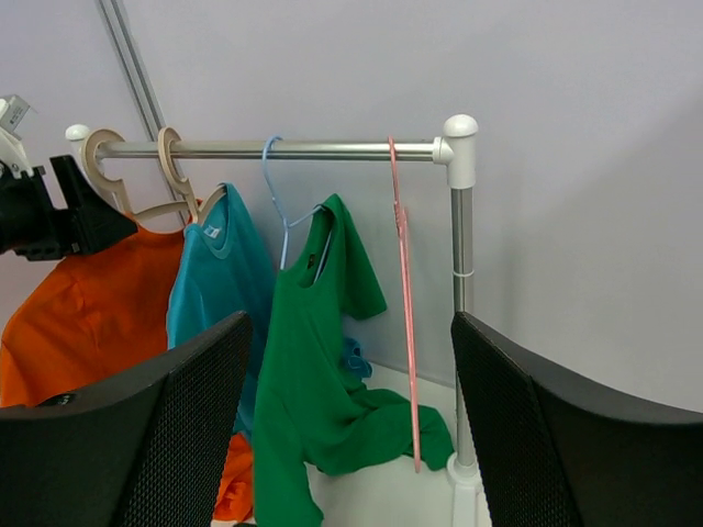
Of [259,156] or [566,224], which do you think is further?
[566,224]

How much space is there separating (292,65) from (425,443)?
2.015ft

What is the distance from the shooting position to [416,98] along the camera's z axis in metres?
0.572

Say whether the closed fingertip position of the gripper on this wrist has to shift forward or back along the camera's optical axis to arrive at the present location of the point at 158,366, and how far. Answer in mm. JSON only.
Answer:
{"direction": "back", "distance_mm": 55}

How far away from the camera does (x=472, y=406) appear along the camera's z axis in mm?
125

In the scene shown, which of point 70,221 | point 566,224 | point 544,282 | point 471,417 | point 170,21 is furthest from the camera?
point 170,21

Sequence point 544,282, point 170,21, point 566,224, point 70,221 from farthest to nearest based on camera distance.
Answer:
point 170,21, point 544,282, point 566,224, point 70,221

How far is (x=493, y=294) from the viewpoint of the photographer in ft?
2.234

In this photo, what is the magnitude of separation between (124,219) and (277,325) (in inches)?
9.44

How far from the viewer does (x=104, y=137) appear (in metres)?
0.544

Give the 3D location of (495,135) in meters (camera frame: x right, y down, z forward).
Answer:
(0.179, -0.168, 0.550)

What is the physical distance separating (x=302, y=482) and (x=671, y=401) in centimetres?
54.7

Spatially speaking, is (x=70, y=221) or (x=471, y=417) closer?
(x=471, y=417)

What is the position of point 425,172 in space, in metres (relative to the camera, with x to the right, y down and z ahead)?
(0.101, -0.137, 0.626)

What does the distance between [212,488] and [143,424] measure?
0.047 m

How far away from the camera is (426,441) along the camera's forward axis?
0.677 m

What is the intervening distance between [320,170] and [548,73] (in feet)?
1.208

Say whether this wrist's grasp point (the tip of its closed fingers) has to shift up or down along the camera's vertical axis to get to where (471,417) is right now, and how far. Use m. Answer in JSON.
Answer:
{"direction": "down", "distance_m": 0.028}

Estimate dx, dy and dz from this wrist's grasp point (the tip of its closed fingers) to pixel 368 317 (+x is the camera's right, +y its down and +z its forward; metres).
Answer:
(0.025, 0.083, 0.689)

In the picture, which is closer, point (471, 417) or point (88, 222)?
point (471, 417)

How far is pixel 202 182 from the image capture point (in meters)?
0.877

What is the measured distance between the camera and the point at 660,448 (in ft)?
0.160

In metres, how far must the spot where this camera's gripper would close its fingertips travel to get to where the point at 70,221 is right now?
0.432

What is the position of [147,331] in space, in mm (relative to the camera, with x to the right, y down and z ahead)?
(-288, 89, 590)

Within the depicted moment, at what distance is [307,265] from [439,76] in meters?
0.296

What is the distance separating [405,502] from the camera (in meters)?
0.636

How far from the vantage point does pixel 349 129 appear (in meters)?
0.646
